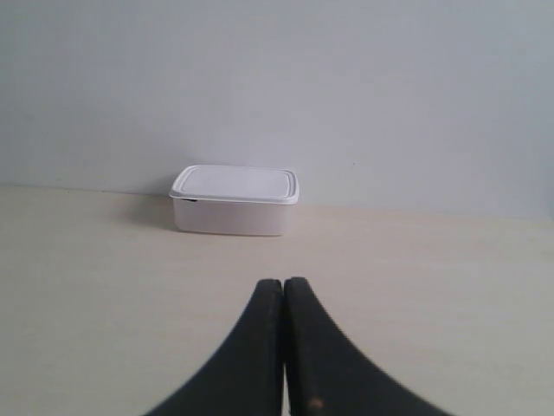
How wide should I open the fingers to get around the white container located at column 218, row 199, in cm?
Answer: Around 17.7cm across.
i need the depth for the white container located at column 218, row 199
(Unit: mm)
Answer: Its depth is about 603mm.
